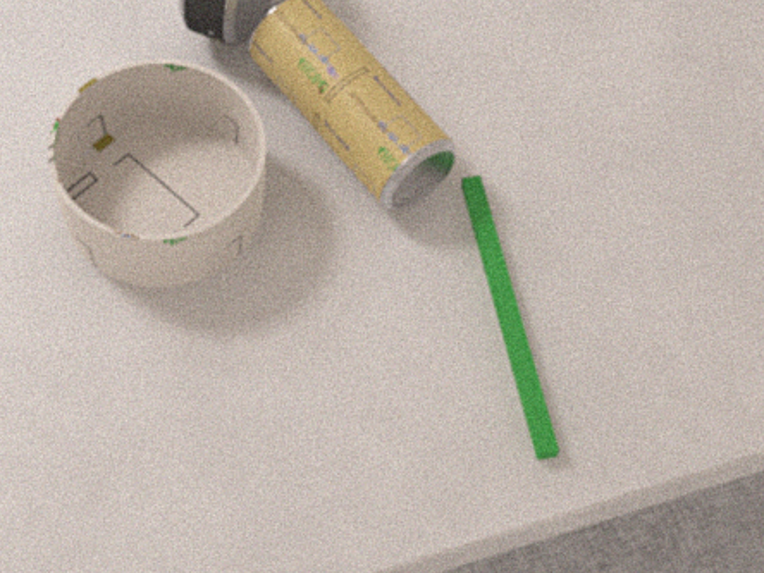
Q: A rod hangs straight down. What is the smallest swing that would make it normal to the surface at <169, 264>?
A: 88 degrees.
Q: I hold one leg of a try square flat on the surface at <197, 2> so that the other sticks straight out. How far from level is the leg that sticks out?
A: 17 degrees.
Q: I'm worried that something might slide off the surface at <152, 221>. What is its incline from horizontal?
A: 0 degrees.
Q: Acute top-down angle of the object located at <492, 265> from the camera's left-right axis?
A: 78 degrees.
